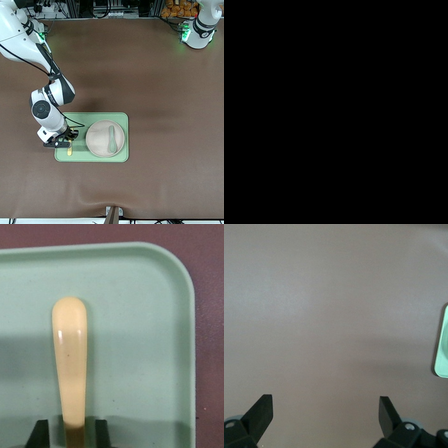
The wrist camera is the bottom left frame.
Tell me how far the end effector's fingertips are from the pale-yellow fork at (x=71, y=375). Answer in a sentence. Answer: The pale-yellow fork at (x=71, y=375) sits 0.044 metres from the gripper's fingertips.
